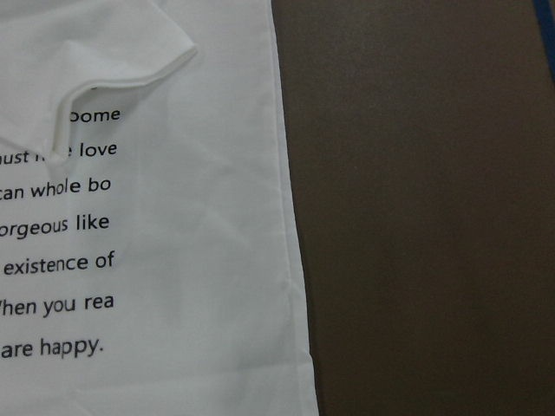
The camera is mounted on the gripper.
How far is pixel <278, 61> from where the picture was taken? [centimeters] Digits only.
24.9
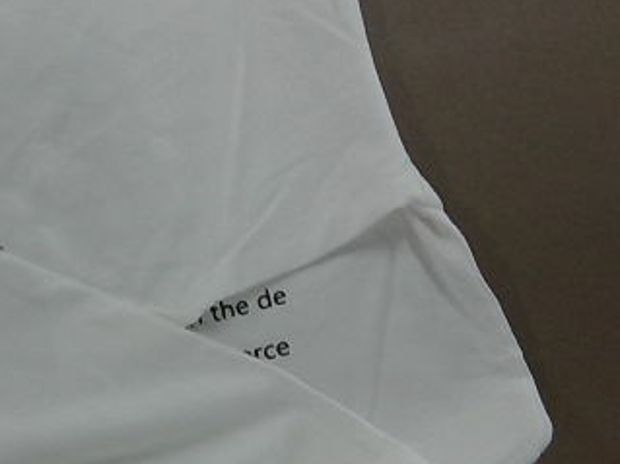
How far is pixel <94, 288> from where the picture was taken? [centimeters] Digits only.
41.6
